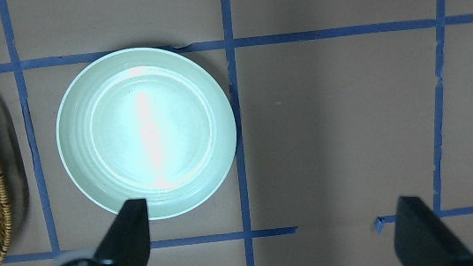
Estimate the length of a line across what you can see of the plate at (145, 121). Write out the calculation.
Actual size ≈ 19.8 cm
Edge pixels: (57, 117), (234, 147)
Apparent size = √((234 − 57)² + (147 − 117)²) = 180 px
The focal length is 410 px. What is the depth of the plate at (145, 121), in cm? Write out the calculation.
Distance from the camera = focal length × actual size ÷ apparent size = 410 × 19.8 ÷ 180 = 45.1 cm
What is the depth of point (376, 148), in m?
0.496
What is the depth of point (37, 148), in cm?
48.0
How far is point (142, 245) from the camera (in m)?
0.136
